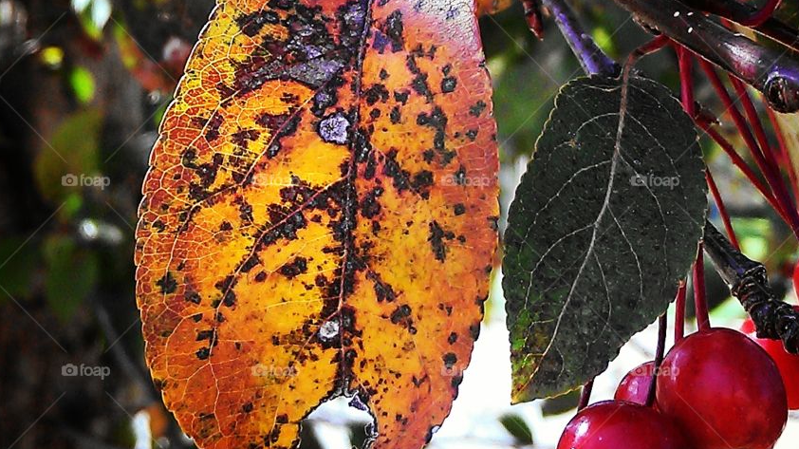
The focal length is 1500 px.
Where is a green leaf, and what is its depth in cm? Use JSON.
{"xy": [598, 229], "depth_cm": 14.4}
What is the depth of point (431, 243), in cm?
13.3
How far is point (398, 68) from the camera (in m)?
0.138
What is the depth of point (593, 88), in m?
0.152
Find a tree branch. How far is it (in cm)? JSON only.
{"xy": [781, 315], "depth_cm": 15.3}
